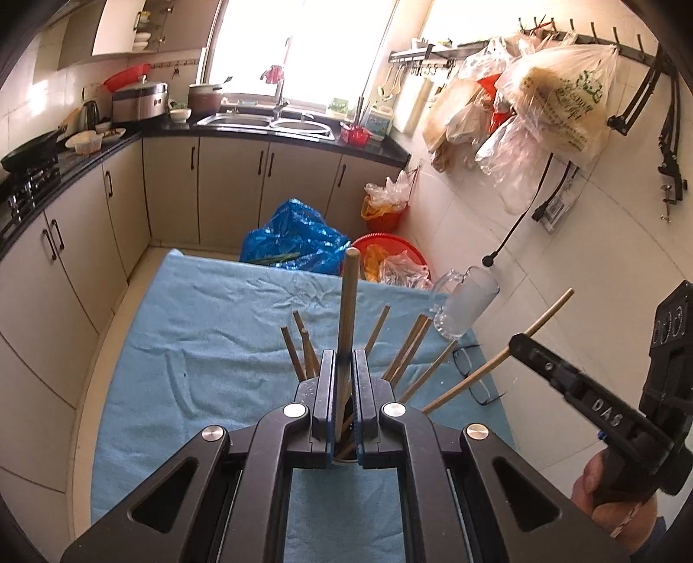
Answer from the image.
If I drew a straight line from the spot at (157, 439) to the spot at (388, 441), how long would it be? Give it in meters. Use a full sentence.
distance from the spot at (157, 439) to the spot at (388, 441) is roughly 0.346 m
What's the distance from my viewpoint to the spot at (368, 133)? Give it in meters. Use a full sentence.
The camera sees the spot at (368, 133) at a depth of 1.234 m.
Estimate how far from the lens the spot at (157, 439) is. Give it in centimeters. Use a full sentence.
The spot at (157, 439) sits 24.3 cm from the camera.
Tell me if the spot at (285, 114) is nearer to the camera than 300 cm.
yes
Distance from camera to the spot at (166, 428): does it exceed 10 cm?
yes
